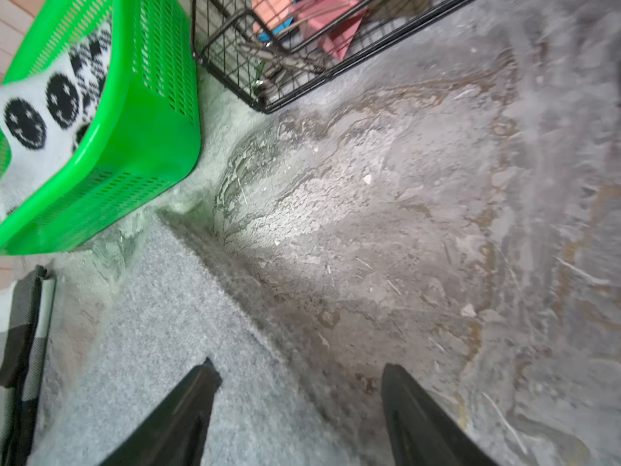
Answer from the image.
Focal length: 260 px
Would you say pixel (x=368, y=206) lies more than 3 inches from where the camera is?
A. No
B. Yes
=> B. Yes
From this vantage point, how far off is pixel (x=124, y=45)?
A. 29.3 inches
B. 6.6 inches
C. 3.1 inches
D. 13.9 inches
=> B. 6.6 inches
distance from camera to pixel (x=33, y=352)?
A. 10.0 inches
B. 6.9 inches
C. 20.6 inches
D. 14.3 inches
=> D. 14.3 inches
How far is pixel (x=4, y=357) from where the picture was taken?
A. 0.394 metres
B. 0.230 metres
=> A. 0.394 metres
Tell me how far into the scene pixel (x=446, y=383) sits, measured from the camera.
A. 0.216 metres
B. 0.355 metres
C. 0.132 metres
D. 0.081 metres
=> C. 0.132 metres
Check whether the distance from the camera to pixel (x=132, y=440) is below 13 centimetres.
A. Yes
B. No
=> A. Yes
